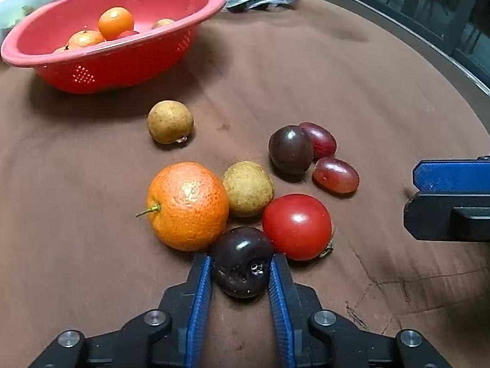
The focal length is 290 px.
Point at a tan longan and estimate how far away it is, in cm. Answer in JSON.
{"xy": [248, 188], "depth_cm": 13.1}
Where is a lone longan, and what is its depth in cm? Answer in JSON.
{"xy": [170, 122], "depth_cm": 15.7}
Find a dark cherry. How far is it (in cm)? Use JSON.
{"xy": [242, 262], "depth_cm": 11.0}
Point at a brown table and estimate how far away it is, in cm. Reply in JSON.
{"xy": [16, 218], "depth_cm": 13.2}
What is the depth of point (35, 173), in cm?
15.1
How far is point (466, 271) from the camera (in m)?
0.133
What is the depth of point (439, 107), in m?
0.230
